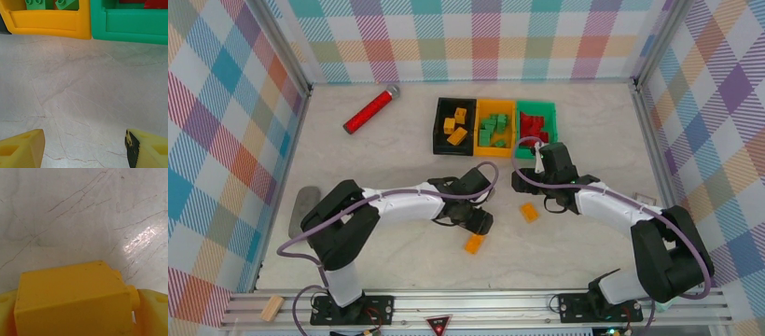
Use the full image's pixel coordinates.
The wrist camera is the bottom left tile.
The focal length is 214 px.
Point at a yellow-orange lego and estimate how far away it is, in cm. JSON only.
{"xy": [72, 307], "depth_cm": 7.0}
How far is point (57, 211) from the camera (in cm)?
9.4
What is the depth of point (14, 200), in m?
0.090
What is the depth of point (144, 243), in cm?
10.5
